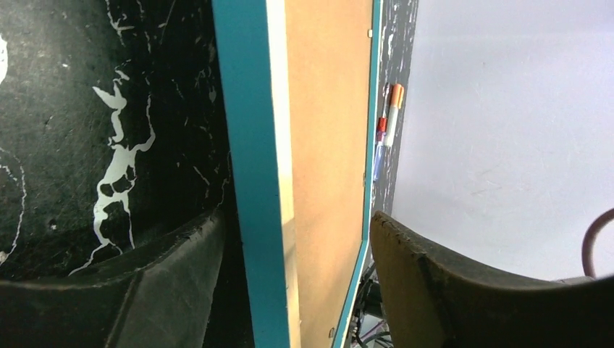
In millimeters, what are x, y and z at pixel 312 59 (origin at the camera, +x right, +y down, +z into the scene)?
(7, -72, 192)

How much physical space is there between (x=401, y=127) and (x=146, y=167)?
0.68 m

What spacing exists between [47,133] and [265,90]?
0.07m

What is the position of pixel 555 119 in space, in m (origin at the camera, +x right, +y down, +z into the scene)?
(0.542, -0.123, 0.658)

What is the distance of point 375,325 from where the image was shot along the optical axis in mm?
602

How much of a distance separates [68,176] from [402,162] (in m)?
0.79

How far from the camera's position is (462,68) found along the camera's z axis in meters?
0.73

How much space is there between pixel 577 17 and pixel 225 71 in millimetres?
828

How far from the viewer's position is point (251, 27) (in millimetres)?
98

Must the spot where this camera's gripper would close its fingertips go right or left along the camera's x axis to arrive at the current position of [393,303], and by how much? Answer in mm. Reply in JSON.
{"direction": "right", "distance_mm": 35}

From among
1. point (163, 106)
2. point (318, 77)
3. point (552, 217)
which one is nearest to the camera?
point (163, 106)

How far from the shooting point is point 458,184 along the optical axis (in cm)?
76.3

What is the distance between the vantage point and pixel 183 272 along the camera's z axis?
0.10 meters

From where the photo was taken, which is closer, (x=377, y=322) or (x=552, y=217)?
(x=377, y=322)

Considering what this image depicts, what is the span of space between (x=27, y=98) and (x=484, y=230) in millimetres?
854

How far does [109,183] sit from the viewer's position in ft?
0.41

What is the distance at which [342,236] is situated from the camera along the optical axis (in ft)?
1.07

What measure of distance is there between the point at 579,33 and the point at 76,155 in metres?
0.87

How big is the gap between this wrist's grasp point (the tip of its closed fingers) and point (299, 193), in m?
0.04

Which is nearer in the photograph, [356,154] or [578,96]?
[356,154]

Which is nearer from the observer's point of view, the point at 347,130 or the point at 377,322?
the point at 347,130

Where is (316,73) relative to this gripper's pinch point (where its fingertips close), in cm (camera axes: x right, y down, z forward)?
(1.2, -8.4, 5.1)

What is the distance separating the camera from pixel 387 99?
1.788ft

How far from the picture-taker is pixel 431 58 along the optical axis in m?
0.75

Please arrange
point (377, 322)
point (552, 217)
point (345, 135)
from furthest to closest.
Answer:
point (552, 217)
point (377, 322)
point (345, 135)

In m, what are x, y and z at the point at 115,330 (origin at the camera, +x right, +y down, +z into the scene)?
(-0.037, 0.030, 0.061)

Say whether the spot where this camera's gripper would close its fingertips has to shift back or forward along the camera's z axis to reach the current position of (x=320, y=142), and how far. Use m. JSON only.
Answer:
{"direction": "forward", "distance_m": 0.070}
